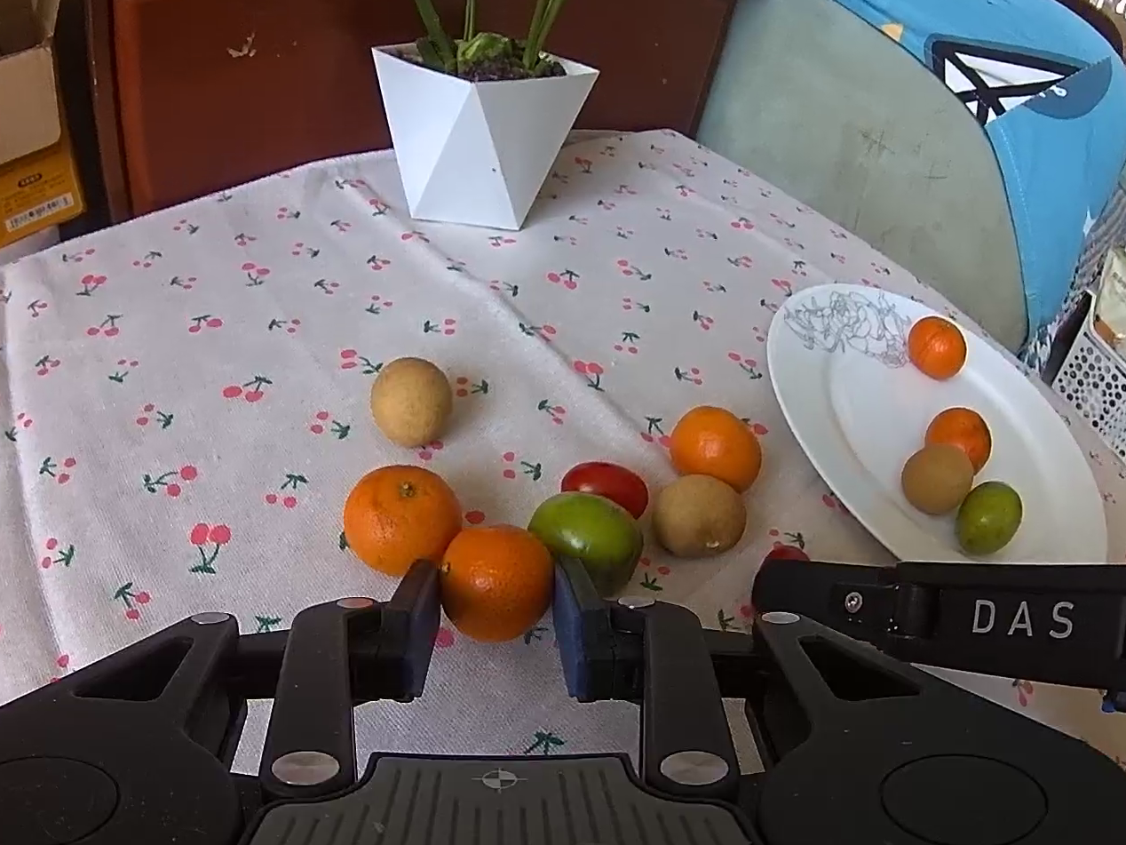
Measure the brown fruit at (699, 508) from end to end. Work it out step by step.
Physical size ≈ 2.5 cm
Opposite edges: (699, 474), (699, 557)
Size in pixels = 557 − 474 = 83 px
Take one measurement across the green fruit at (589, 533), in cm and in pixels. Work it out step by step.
Physical size ≈ 3.0 cm
Opposite edges: (549, 499), (633, 569)
Size in pixels = √((633 − 549)² + (569 − 499)²) = 109 px
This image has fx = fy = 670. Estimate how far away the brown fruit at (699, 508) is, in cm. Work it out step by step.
Distance = focal length × physical size ÷ size in pixels = 670 × 2.5 ÷ 83 = 20.2 cm
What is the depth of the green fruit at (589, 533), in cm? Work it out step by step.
Distance = focal length × physical size ÷ size in pixels = 670 × 3.0 ÷ 109 = 18.4 cm
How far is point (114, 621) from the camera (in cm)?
15.2
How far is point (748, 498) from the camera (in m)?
0.23
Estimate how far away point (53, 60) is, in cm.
30.2
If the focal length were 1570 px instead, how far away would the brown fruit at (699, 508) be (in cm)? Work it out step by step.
Distance = focal length × physical size ÷ size in pixels = 1570 × 2.5 ÷ 83 = 47.3 cm
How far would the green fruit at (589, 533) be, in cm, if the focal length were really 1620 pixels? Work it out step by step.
Distance = focal length × physical size ÷ size in pixels = 1620 × 3.0 ÷ 109 = 44.6 cm
